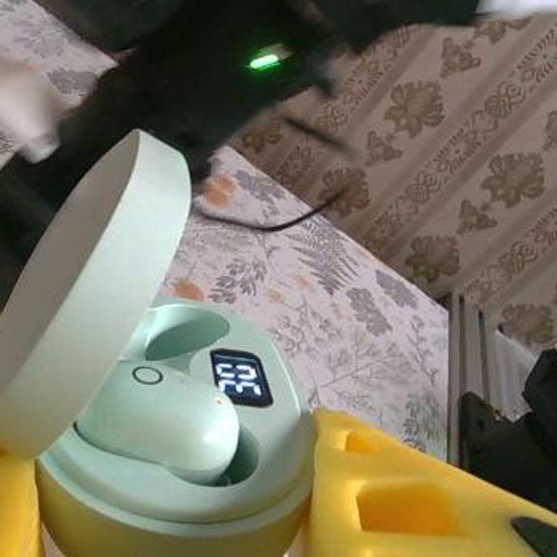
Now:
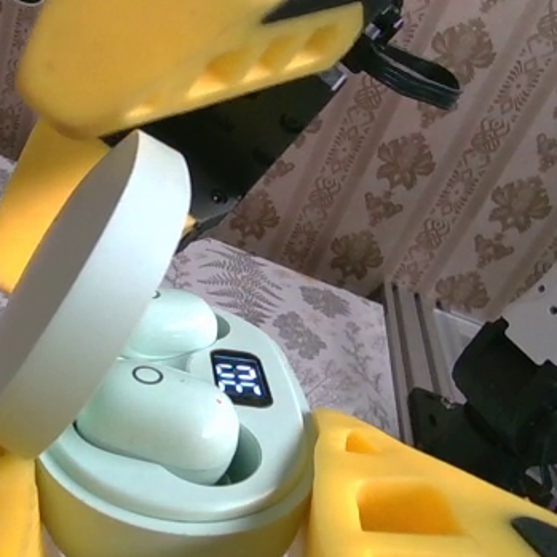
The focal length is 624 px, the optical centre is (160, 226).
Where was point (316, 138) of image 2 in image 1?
[433, 132]
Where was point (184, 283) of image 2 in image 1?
[273, 234]
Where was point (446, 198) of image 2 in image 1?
[543, 226]
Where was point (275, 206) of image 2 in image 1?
[368, 189]
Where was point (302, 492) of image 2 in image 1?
on the gripper
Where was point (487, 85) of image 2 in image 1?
out of view
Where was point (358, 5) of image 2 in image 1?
moved
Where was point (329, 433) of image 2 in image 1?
on the gripper
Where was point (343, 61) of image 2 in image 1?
moved
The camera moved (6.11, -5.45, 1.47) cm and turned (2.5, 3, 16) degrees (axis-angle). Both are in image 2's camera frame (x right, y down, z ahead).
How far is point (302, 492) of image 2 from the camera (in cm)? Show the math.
Match in image 1: it moves with the camera, so can't triangulate
Depth ≈ 7.4 cm
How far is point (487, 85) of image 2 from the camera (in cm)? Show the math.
Match in image 1: out of view, so can't triangulate
Depth ≈ 67.7 cm
